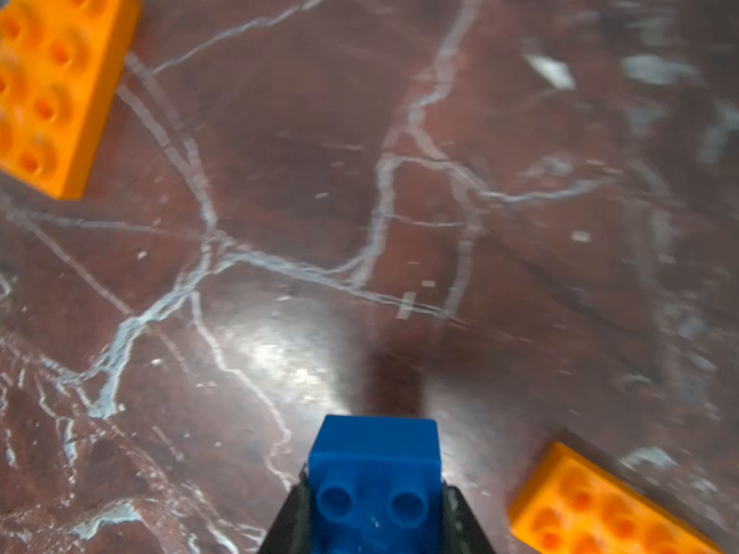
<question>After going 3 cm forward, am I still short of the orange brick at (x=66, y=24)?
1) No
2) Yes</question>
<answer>2</answer>
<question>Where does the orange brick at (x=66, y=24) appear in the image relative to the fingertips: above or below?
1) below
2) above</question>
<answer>2</answer>
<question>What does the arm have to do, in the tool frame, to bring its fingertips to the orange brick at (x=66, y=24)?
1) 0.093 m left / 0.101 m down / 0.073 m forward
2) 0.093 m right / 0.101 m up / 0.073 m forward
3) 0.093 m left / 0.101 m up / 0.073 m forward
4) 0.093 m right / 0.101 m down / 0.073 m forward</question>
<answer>3</answer>
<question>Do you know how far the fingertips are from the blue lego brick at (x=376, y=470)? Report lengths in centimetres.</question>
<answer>1.0 cm</answer>
